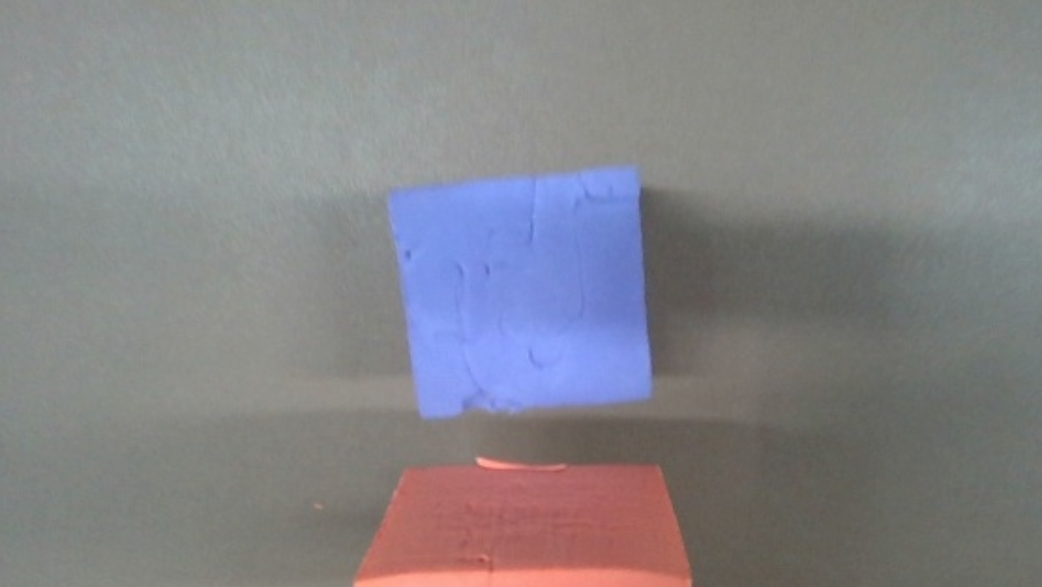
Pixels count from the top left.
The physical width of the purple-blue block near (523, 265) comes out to 2.4 in.
